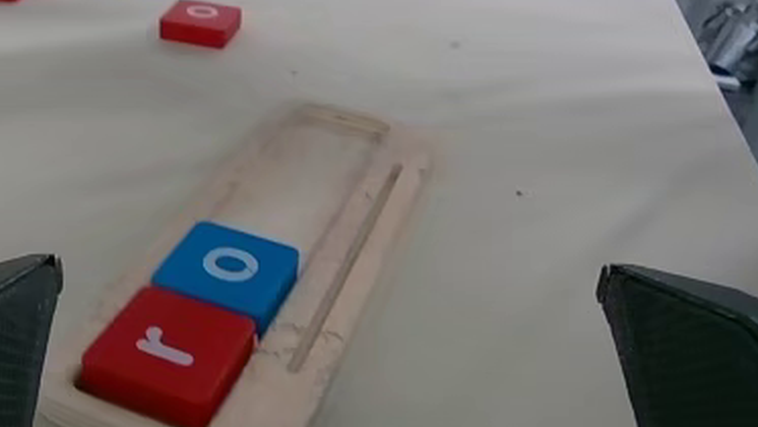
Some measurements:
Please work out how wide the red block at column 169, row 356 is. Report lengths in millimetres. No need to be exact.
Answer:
roughly 29 millimeters
